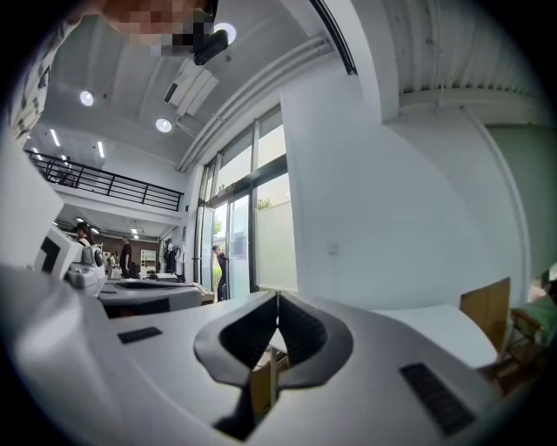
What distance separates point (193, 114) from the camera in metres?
2.70

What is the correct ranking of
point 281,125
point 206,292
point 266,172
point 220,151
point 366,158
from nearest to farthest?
1. point 206,292
2. point 366,158
3. point 266,172
4. point 281,125
5. point 220,151

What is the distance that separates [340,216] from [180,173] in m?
5.71

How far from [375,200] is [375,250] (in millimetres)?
402

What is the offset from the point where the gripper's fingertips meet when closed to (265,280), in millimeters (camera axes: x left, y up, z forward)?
(208, -791, 1738)

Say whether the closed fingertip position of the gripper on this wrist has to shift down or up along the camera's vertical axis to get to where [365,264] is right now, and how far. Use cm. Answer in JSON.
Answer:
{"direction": "down", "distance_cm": 26.6}

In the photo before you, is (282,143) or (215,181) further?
(215,181)

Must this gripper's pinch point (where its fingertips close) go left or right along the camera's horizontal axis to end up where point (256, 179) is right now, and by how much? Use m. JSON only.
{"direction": "left", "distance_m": 0.398}

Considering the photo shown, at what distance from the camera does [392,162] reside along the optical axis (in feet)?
2.87

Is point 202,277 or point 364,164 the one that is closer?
point 364,164

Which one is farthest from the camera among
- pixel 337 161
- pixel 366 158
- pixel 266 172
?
pixel 266 172

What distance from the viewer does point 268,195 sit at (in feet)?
6.96

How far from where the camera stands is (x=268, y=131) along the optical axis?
98.94 inches

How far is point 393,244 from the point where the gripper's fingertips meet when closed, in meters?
1.12

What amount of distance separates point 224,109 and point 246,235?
124.75 inches

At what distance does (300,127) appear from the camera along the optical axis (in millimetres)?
1545

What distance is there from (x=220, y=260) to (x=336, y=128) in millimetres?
2871

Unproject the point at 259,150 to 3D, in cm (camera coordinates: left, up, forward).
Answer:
(41.2, 153.3, 252.0)

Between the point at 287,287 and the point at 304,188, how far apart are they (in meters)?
1.23

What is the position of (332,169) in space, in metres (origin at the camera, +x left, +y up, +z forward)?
(-0.529, 0.540, 1.201)

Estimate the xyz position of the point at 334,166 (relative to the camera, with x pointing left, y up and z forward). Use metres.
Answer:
(-0.548, 0.567, 1.194)

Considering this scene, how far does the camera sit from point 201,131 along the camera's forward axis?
295.5cm

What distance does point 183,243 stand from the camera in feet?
10.94

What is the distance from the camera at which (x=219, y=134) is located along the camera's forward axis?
10.179ft

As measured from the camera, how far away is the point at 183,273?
286.2cm

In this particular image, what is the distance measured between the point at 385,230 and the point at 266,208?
63.84 inches

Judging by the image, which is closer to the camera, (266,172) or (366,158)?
(366,158)
